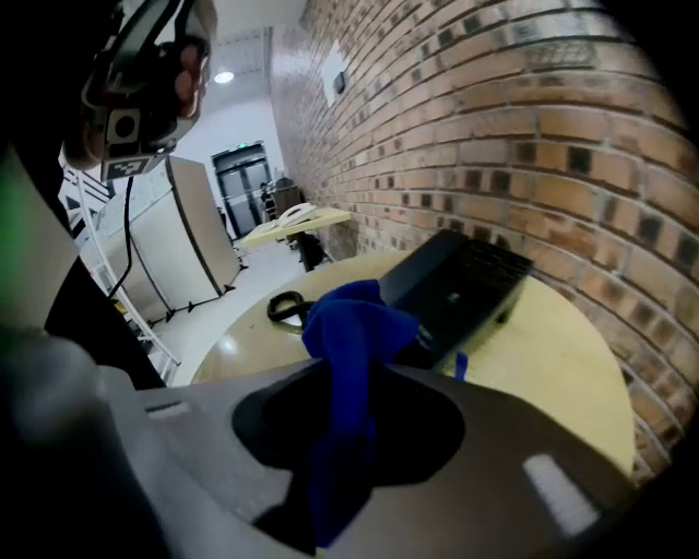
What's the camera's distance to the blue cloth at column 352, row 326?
The z-distance from the camera to the blue cloth at column 352, row 326 is 10.1 cm.

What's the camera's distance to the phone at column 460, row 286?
The z-distance from the camera to the phone at column 460, row 286 is 13.5 cm.

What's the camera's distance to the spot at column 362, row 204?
The z-distance from the camera to the spot at column 362, row 204 is 83.4 cm.

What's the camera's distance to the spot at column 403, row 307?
The z-distance from the camera to the spot at column 403, row 307 is 15.4 cm.

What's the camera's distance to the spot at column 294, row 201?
The z-distance from the camera to the spot at column 294, row 201 is 245.9 cm.

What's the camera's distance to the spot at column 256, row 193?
The z-distance from the camera to the spot at column 256, row 193 is 446.4 cm.

